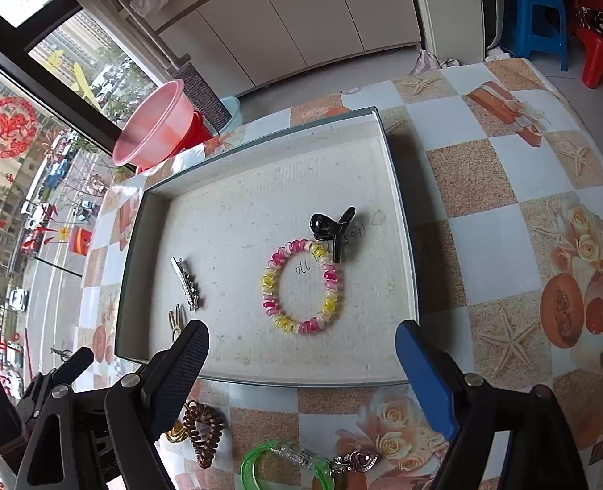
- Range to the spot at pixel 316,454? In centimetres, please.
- 15.8 centimeters
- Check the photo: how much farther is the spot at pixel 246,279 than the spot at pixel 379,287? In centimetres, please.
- 4.5 centimeters
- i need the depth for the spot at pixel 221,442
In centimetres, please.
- 18.8 centimeters
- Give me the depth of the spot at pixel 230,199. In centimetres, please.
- 27.9 centimeters
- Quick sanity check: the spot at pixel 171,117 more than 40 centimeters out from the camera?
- yes
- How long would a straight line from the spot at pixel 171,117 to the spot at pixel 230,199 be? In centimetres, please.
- 69.0 centimeters
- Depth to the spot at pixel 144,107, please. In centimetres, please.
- 91.5 centimeters
